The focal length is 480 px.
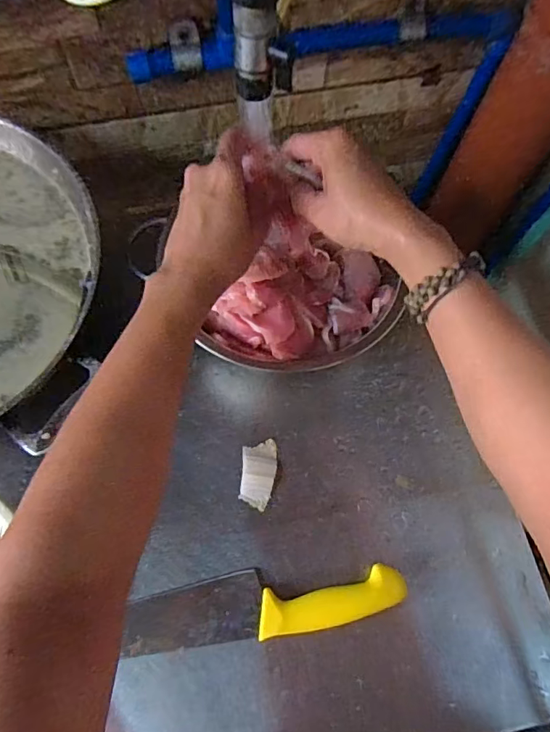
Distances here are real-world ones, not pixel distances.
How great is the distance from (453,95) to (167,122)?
36.1 cm

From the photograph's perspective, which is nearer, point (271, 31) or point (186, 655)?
point (271, 31)

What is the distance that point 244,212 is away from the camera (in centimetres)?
34.5

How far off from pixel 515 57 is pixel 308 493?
503mm

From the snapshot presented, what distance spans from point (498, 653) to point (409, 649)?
80 mm

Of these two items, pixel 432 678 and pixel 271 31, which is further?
pixel 432 678

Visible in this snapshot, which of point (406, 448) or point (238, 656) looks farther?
point (406, 448)

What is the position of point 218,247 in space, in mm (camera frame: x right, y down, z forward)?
(-36, -72, 327)

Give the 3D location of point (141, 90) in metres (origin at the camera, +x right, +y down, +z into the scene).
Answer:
(-0.146, -0.293, 0.590)

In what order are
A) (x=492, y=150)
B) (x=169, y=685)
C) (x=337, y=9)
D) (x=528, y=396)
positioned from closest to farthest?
(x=528, y=396) < (x=169, y=685) < (x=337, y=9) < (x=492, y=150)

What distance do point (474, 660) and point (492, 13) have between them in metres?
0.66

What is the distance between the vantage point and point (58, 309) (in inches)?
18.24

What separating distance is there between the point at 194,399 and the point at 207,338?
8.7cm

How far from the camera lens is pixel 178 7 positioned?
20.93 inches

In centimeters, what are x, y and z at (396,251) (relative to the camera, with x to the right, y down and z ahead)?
(7.7, -6.9, 32.3)

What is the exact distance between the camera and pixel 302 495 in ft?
1.45

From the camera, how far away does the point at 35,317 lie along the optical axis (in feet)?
1.52

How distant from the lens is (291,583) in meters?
0.40

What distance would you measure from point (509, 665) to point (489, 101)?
615 millimetres

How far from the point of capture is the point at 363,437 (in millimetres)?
469

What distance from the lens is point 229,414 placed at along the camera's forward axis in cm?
47.9

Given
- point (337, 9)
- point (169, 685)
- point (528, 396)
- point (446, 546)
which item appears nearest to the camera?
point (528, 396)

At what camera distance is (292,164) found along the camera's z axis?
0.38m
